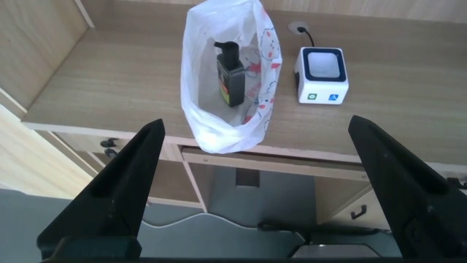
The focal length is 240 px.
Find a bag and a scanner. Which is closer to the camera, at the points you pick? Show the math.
Bag: pixel (211, 124), depth ≈ 40.3 cm
Scanner: pixel (322, 74), depth ≈ 50.3 cm
Comparison: 40.3 < 50.3
Closer: bag
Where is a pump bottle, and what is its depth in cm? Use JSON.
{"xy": [230, 73], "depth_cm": 44.9}
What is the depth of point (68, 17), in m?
0.608
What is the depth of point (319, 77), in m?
0.499
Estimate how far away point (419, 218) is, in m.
0.076
